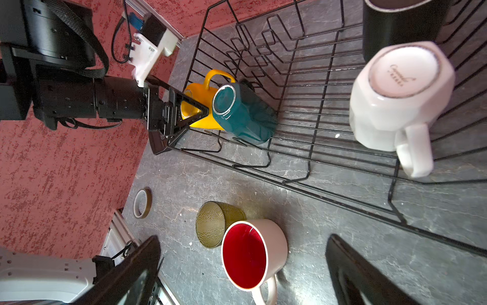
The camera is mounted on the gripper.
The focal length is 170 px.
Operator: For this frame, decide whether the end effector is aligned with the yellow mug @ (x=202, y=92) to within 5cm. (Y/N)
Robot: N
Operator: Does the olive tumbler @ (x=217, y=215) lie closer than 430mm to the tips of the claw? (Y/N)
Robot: Y
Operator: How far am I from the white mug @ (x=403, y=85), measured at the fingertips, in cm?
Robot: 18.0cm
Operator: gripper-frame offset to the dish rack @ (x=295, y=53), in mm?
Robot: 124mm right, then 92mm up, then 358mm forward
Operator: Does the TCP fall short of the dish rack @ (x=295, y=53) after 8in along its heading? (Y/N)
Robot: Y
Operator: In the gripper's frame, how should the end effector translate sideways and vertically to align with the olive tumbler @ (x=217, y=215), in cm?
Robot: 3.8cm left, then 14.6cm down
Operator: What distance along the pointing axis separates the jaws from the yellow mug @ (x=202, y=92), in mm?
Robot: 268mm
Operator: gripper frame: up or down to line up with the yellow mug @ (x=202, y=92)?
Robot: up
